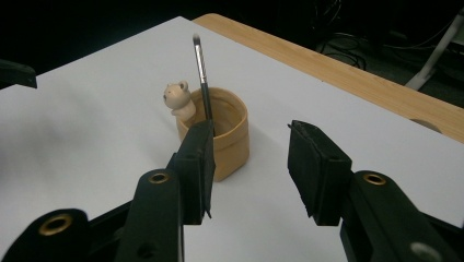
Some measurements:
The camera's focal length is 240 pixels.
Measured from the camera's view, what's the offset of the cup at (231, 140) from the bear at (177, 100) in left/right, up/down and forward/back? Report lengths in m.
right 0.051 meters, down 0.037 meters and back 0.002 meters

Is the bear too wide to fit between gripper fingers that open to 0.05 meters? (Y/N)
N

